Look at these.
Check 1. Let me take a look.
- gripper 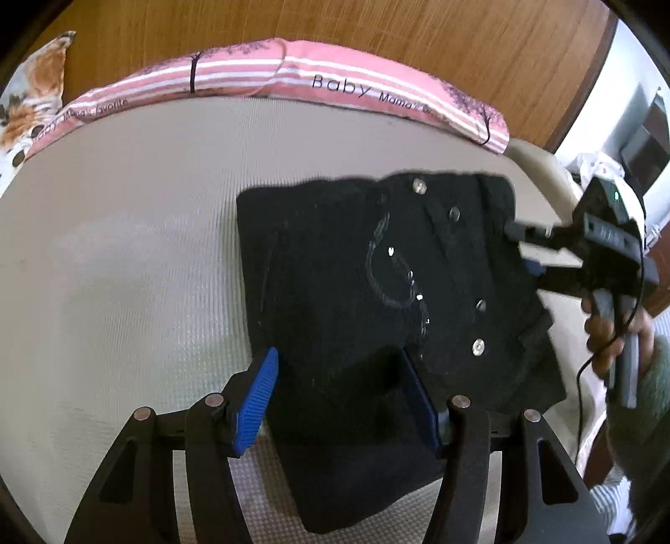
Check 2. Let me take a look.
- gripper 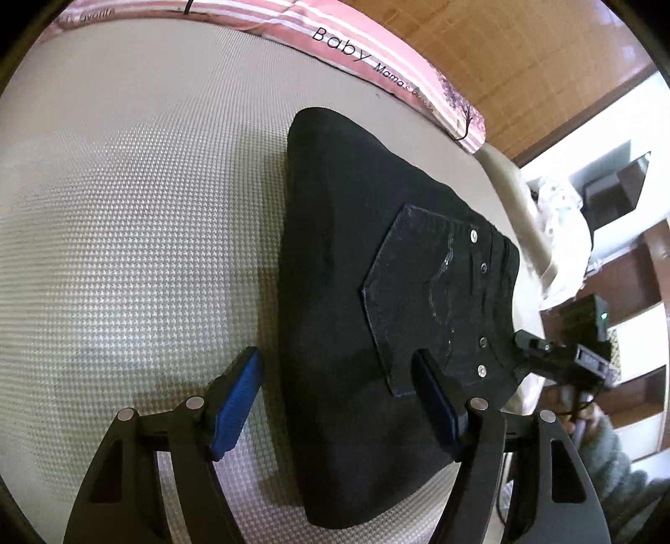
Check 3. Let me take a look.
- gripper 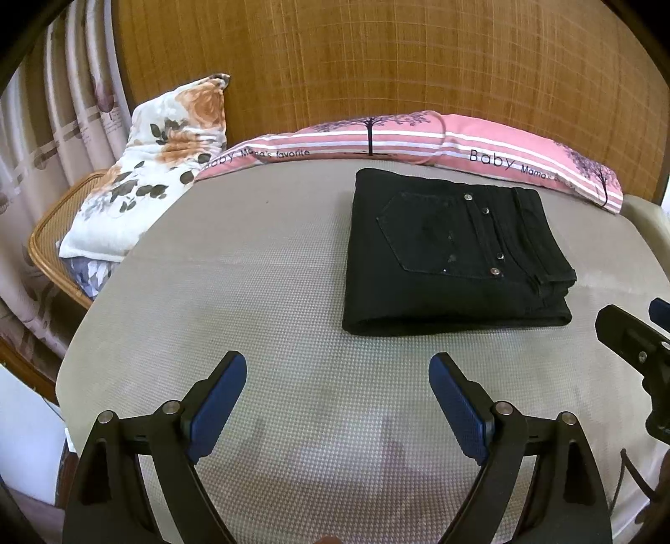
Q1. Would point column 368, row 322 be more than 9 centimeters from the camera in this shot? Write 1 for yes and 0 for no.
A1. 1

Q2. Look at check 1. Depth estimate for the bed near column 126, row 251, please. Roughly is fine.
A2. Around 16 centimeters.

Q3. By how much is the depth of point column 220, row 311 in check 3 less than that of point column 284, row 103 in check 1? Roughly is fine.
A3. 6 centimeters.

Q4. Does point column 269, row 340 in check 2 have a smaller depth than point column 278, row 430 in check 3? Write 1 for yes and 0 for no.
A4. 1

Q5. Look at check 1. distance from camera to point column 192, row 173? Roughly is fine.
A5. Around 21 centimeters.

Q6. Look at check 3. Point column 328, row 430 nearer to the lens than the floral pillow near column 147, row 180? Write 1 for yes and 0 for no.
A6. 1

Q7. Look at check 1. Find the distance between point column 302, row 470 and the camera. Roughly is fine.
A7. Around 11 centimeters.

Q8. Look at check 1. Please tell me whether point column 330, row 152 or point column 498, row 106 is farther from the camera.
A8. Point column 498, row 106.

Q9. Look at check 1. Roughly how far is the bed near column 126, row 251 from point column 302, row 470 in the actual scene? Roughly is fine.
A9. Around 20 centimeters.

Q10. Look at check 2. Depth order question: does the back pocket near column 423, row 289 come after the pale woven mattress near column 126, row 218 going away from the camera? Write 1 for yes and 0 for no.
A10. 1

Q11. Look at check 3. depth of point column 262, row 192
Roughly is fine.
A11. Around 42 centimeters.

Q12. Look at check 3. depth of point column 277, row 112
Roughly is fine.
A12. Around 57 centimeters.

